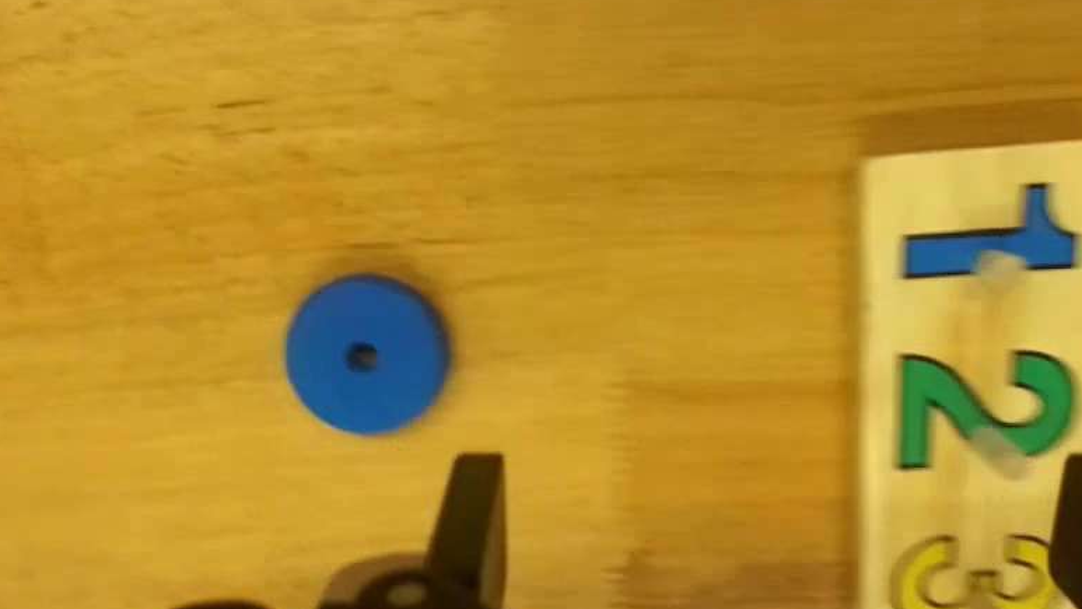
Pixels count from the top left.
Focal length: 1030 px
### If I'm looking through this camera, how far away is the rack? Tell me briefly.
About 24.3 cm from the camera.

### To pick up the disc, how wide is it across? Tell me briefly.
Maybe 3.9 cm.

